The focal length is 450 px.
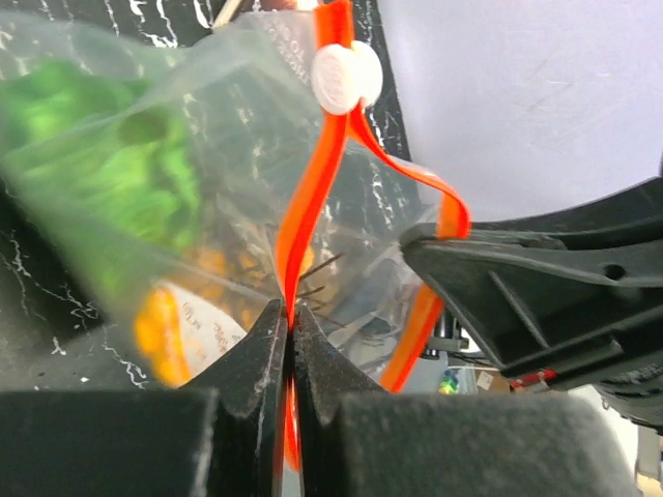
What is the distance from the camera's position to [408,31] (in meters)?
0.701

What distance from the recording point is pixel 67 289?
1.058 ft

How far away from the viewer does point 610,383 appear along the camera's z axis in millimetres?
237

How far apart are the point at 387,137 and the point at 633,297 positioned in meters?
0.540

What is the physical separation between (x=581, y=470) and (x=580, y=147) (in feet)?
2.360

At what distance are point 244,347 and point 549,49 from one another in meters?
0.668

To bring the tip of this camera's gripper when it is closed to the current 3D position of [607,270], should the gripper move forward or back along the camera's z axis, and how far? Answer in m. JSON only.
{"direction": "forward", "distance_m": 0.041}

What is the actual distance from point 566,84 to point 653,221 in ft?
1.670

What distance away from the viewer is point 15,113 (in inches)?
11.06

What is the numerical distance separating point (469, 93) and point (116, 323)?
0.593 metres

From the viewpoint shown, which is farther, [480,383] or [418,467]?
[480,383]

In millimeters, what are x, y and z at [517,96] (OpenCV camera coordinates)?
(265, -217, 663)

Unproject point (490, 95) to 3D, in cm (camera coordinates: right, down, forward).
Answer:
(23.4, -22.6, 68.2)

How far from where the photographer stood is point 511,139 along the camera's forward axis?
2.278ft

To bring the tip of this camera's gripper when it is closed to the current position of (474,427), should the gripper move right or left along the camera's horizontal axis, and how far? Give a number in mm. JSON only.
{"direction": "right", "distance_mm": 24}

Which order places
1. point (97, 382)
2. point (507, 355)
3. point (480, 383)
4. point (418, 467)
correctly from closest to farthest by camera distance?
point (418, 467) < point (507, 355) < point (97, 382) < point (480, 383)

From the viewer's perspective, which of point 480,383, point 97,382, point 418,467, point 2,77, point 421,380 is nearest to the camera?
point 418,467

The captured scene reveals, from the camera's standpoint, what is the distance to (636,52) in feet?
1.877

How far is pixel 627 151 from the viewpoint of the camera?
2.049ft

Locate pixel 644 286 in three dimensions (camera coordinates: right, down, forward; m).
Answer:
(0.127, 0.016, 0.192)

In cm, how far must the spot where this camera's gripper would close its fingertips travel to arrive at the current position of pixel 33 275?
25.2

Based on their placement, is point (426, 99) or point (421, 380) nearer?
point (426, 99)

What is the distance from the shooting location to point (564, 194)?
690mm

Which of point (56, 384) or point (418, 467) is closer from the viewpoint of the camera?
point (418, 467)

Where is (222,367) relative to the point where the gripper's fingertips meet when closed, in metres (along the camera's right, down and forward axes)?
(-0.008, 0.003, -0.061)

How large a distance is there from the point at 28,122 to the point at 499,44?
1.977ft

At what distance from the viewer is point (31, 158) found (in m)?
0.281
